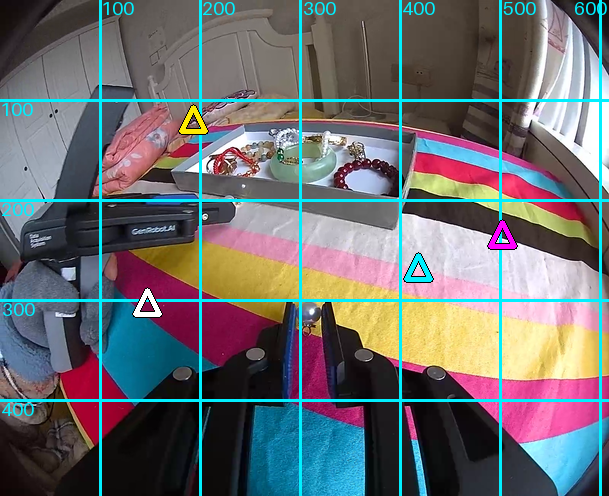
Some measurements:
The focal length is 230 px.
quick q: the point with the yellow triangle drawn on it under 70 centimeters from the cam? No.
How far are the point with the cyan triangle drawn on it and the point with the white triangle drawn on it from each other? 22 centimeters.
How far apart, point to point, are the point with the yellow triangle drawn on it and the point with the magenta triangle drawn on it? 123 centimeters.
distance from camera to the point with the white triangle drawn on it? 17 centimeters.
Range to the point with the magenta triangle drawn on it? 16 centimeters.
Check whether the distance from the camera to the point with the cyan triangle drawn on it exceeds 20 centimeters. No.
